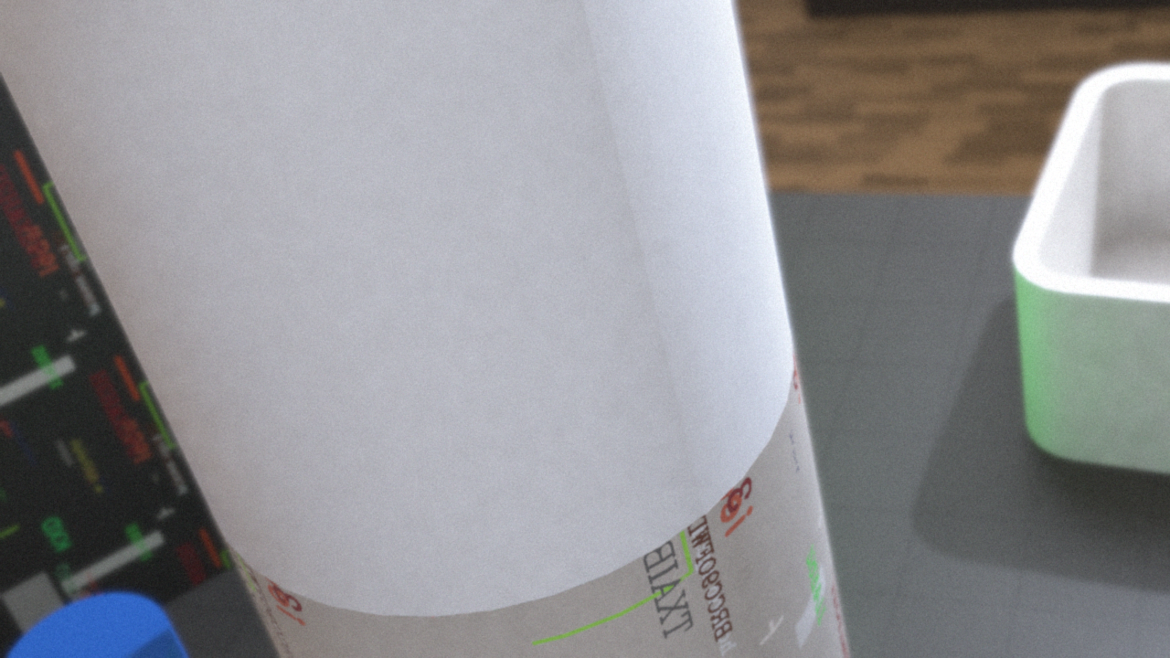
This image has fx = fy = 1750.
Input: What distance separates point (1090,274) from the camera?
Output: 48.1 centimeters.
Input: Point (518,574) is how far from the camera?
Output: I'd say 21.8 centimeters.
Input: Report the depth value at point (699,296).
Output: Somewhere near 21.2 centimeters.
